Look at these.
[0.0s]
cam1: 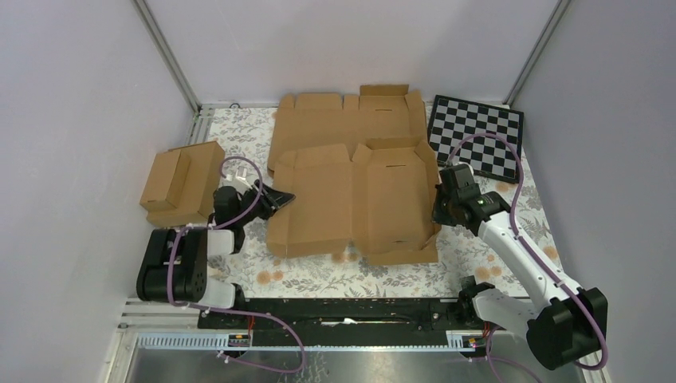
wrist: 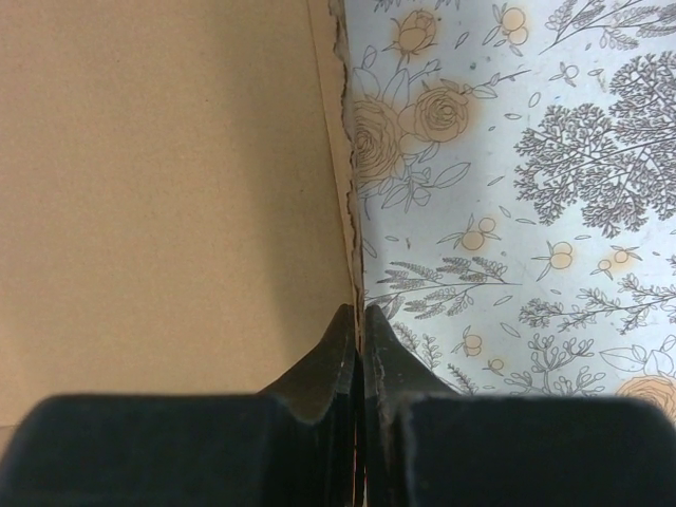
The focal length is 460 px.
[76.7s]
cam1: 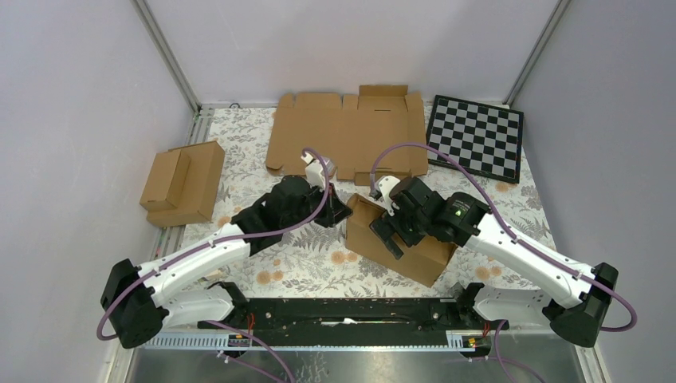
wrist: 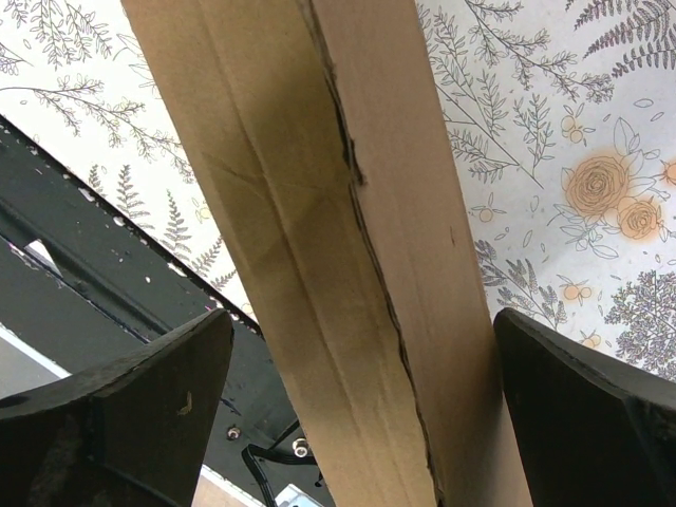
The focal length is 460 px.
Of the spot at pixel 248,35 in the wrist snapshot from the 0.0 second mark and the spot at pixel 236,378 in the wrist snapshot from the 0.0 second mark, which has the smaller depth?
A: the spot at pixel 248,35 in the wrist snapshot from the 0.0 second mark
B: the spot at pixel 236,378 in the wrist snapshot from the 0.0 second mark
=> A
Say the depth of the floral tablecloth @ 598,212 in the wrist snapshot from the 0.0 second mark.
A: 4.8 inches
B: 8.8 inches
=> B
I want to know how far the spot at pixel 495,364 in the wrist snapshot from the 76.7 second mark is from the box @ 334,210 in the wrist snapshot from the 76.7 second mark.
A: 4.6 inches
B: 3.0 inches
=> B
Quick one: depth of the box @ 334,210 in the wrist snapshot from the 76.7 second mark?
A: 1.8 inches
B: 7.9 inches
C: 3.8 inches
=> C
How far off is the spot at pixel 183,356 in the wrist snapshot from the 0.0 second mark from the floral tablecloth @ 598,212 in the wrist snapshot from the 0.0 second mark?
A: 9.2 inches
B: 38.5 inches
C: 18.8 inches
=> A
